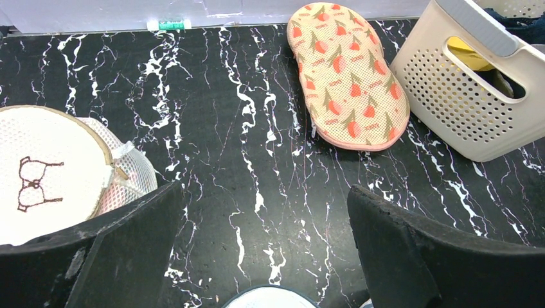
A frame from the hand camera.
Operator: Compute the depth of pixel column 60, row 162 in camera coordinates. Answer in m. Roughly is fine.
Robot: 0.29
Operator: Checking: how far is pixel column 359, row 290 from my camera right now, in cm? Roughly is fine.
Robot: 36
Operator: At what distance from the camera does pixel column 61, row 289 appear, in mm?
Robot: 64
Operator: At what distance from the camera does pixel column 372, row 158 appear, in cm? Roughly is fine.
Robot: 44
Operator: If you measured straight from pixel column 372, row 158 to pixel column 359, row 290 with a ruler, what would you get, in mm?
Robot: 198
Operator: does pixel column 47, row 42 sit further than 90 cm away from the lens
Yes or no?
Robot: no
